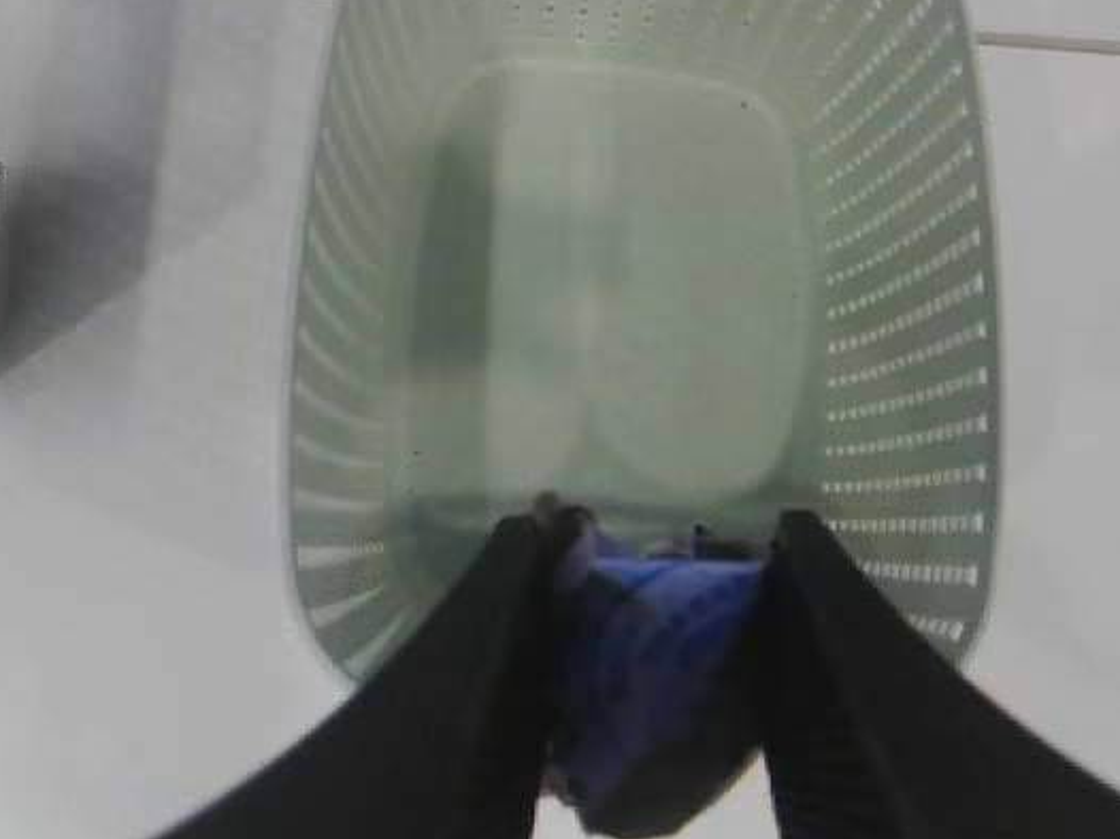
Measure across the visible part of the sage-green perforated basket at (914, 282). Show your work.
True size ≈ 15.7 cm
Edges: (299, 269), (995, 269)
Size in pixels = 995 - 299 = 696 px
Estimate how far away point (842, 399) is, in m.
0.304
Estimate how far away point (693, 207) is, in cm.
32.8
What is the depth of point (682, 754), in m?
0.102
